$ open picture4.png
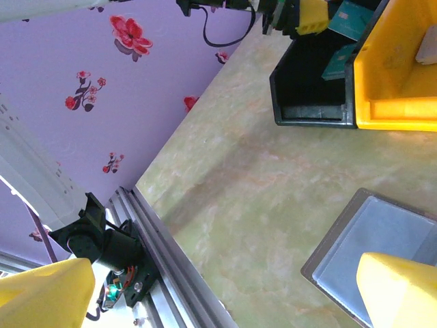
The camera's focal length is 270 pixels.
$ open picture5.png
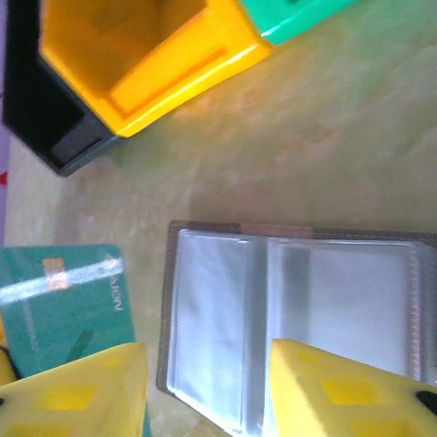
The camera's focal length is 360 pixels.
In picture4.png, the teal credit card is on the right.
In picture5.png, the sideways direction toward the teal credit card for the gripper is left.
